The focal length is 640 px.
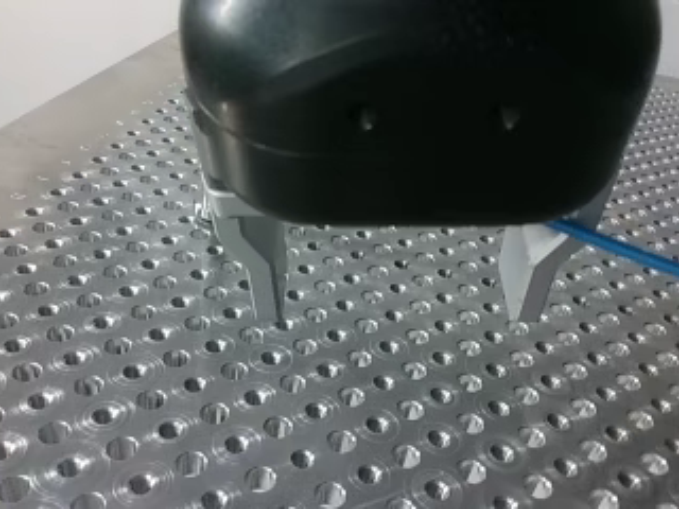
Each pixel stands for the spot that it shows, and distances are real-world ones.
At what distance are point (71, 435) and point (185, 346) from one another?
4.9 centimetres

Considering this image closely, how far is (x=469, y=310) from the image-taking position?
265mm

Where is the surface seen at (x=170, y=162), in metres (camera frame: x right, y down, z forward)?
(-0.089, -0.049, 0.344)

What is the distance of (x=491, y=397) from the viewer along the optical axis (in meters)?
0.222

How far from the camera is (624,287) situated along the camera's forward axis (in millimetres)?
300

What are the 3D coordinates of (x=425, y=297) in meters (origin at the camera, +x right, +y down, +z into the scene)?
(0.036, 0.018, 0.268)

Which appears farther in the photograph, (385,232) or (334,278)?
(385,232)

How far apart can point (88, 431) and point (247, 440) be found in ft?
0.149

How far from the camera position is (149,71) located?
46.1 cm

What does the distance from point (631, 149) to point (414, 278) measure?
0.882 feet

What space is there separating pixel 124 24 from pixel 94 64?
0.384 ft

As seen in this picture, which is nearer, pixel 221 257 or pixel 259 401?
pixel 259 401

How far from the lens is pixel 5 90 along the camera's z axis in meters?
0.410

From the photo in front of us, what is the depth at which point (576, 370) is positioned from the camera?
0.802ft

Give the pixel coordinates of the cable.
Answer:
(677, 266)

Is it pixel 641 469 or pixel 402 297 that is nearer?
pixel 641 469

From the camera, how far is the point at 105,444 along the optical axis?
183 millimetres

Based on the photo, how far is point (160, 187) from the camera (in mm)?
318
